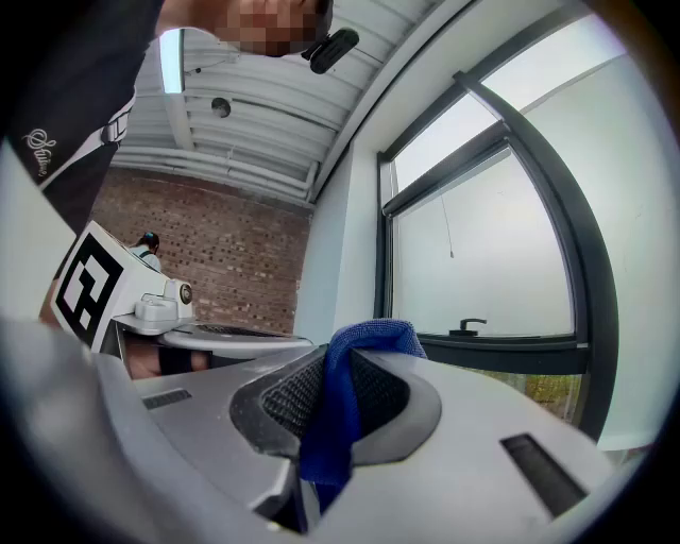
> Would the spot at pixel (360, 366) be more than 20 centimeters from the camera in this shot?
No.
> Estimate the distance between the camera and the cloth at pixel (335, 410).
Roughly 8.8 centimeters.
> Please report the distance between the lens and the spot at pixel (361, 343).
Roughly 9.5 centimeters.
